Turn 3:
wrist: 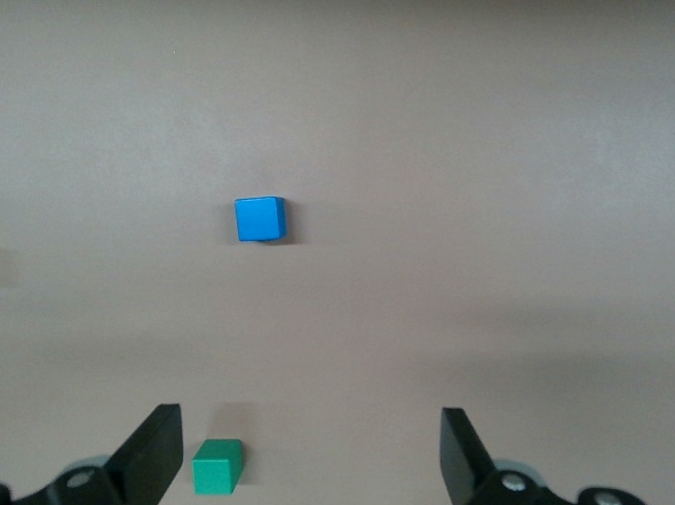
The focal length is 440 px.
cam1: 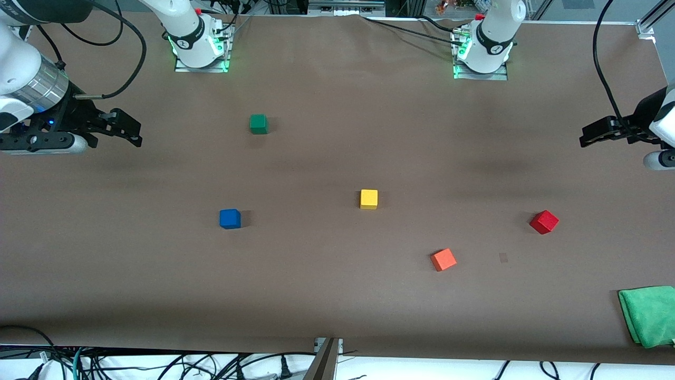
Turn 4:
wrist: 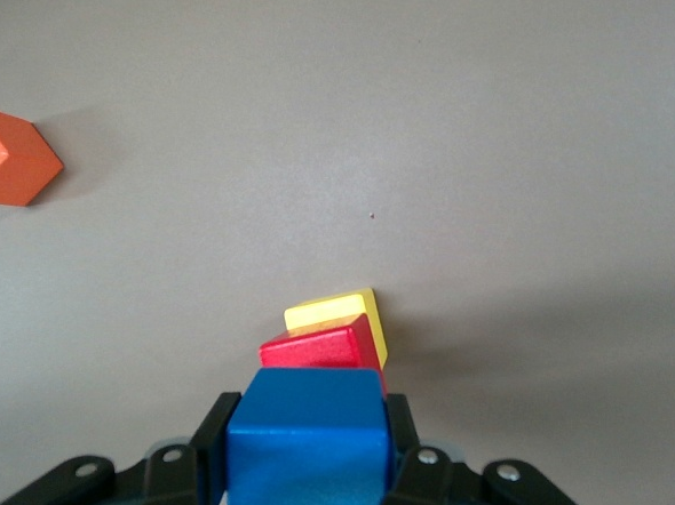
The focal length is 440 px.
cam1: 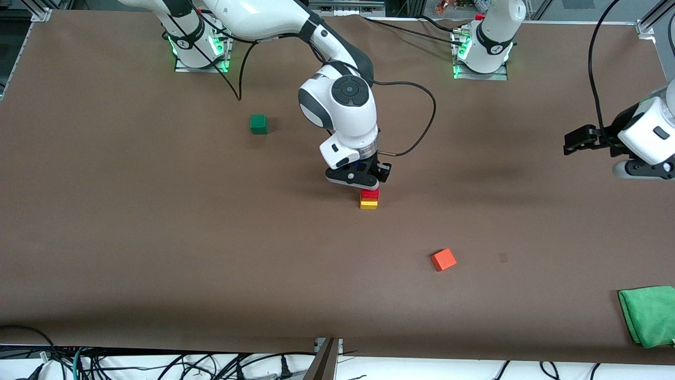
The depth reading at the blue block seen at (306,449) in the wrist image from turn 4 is 13.7 cm.
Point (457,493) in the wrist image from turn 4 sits 10.6 cm from the camera.
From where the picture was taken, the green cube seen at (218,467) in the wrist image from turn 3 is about 56.1 cm away.
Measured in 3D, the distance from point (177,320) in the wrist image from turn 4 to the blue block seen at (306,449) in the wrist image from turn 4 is 23.2 cm.
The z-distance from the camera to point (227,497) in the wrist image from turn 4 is 14.1 cm.
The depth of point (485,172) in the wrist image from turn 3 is 54.6 cm.
